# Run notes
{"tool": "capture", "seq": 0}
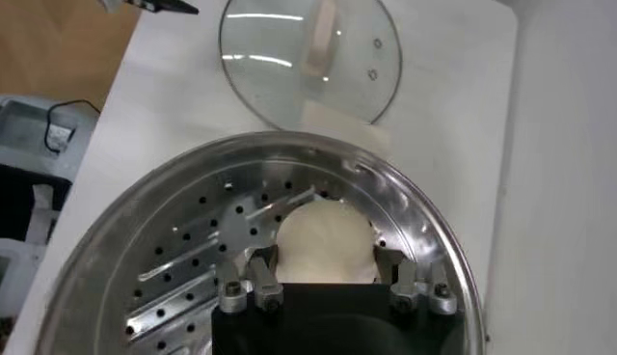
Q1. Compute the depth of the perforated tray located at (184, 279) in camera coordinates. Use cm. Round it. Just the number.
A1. 26

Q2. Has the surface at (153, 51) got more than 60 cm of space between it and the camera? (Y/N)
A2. N

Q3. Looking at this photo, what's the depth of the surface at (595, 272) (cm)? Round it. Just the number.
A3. 35

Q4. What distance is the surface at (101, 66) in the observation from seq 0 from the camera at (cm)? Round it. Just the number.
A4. 112

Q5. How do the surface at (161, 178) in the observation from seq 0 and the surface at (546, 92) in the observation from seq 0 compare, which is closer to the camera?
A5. surface at (161, 178) in the observation from seq 0

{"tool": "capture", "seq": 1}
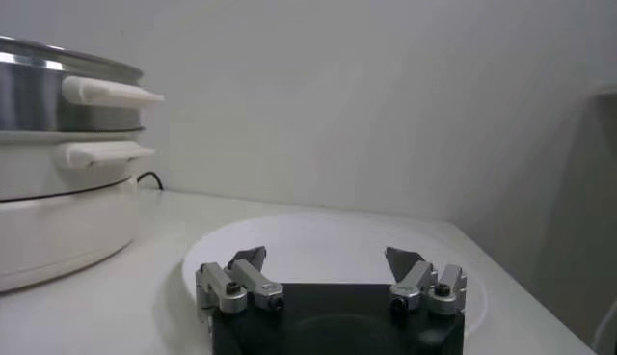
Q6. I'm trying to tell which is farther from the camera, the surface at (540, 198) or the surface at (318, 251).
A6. surface at (540, 198)

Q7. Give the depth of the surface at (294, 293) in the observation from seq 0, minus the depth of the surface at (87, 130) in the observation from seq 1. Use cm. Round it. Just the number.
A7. -14

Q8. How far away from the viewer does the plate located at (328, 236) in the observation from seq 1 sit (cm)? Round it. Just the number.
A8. 46

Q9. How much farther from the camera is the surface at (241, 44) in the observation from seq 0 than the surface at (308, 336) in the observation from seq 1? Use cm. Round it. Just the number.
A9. 34

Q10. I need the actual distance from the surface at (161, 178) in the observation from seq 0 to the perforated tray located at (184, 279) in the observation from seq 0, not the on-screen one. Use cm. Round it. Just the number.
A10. 9

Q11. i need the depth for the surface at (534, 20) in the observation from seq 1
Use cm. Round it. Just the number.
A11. 57

